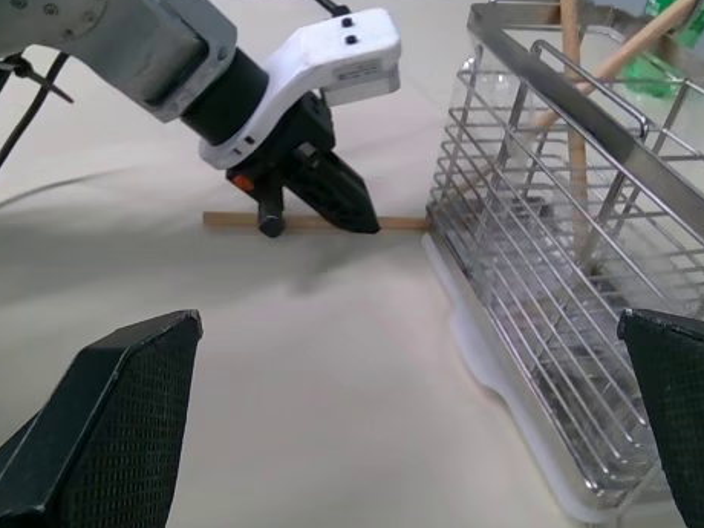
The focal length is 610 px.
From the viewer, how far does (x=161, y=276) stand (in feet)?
1.08

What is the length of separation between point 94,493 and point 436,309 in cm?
29.3

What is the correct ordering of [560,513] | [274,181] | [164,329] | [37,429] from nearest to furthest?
[37,429] → [164,329] → [560,513] → [274,181]

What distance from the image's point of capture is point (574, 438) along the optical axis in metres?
0.26

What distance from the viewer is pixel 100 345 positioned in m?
0.08

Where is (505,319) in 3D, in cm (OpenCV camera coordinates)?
(7.9, 2.8, 31.3)

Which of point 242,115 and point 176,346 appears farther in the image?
point 242,115

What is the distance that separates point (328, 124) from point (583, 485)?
0.22 meters

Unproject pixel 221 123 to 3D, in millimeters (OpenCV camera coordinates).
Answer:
(-67, -72, 313)

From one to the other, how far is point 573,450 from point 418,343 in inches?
3.68

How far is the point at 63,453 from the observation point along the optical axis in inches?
2.28

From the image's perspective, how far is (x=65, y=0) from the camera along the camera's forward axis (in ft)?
0.79

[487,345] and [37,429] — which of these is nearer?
[37,429]

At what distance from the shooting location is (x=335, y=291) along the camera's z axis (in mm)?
344

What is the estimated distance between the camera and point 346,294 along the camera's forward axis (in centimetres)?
34.3

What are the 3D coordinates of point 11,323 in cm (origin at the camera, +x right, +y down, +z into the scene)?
(-17.0, 3.0, 29.3)

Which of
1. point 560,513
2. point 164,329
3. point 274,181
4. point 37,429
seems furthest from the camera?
point 274,181

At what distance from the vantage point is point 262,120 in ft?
1.03

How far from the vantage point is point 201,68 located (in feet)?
0.94

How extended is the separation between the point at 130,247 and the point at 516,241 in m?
0.21

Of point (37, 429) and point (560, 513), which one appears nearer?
point (37, 429)

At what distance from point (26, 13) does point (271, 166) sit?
140 millimetres
